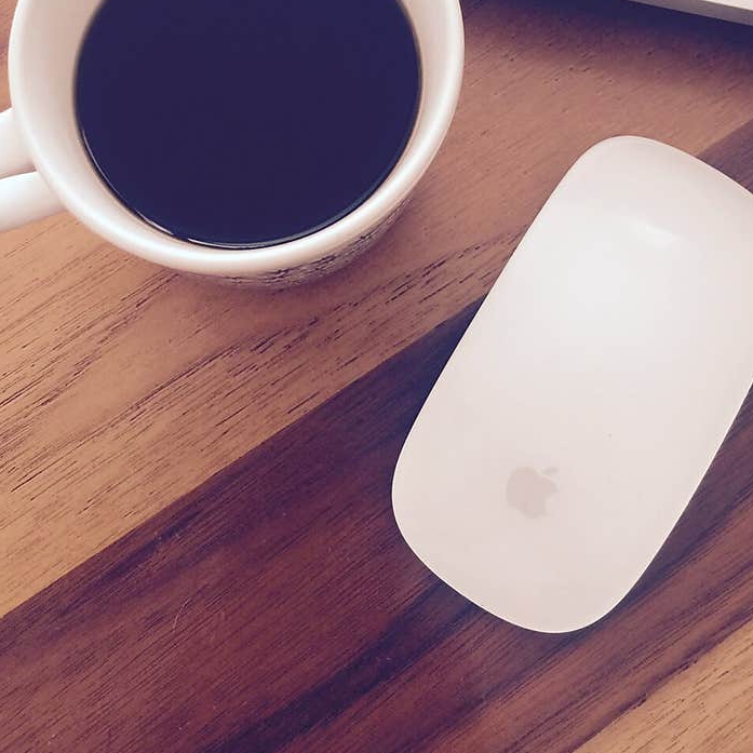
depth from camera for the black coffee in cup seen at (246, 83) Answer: ~29.0 cm
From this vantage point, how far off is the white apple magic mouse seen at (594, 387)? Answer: ~30.0 cm
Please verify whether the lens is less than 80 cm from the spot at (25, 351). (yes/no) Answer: Yes
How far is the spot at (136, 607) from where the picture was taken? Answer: ~31.3 cm
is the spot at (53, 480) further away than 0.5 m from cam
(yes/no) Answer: No
